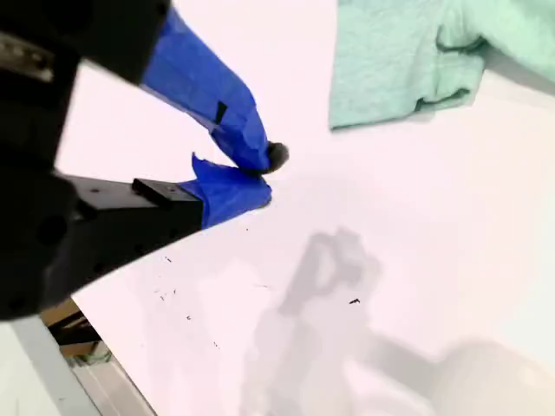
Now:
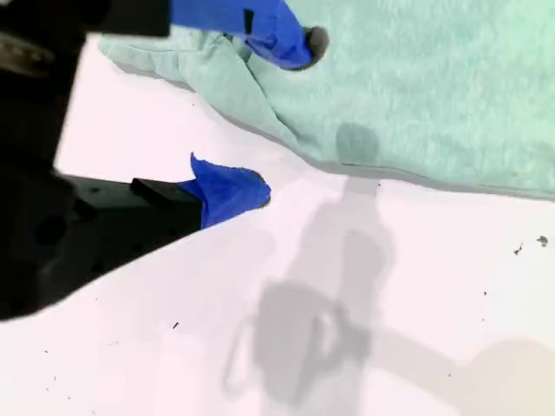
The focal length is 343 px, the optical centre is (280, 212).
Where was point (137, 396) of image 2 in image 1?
[285, 343]
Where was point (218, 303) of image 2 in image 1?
[442, 275]
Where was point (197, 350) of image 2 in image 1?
[390, 321]
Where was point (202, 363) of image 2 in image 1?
[394, 339]
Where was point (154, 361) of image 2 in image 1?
[319, 313]
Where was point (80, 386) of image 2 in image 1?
[207, 305]
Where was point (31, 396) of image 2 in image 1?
[144, 293]
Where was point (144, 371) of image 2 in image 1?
[301, 319]
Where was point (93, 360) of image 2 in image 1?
[229, 283]
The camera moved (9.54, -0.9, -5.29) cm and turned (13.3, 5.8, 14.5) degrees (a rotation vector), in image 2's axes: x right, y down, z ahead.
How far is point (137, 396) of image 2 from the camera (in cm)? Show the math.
Same point in image 1: (285, 343)
Lens distortion: small
Without the rotation = (285, 343) rotated by (-13.3, -5.8, -14.5) degrees = (297, 442)
Disparity in x = 297 - 137 = 160 px
Pixels from centre = 297 - 280 = 17 px
Depth = (focal length * move right - pixels from centre * move ahead) / disparity = (343 * 9.54 - 17 * (-5.29)) / 160 = (3272.22 - (-89.93)) / 160 = 3362.15 / 160 = 21.0 cm
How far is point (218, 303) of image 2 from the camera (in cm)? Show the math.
Same point in image 1: (442, 275)
Lens distortion: small
Without the rotation = (442, 275) rotated by (-13.3, -5.8, -14.5) degrees = (430, 316)
Disparity in x = 430 - 218 = 212 px
Pixels from centre = 430 - 280 = 150 px
Depth = (focal length * move right - pixels from centre * move ahead) / disparity = (343 * 9.54 - 150 * (-5.29)) / 212 = (3272.22 - (-793.5)) / 212 = 4065.72 / 212 = 19.2 cm
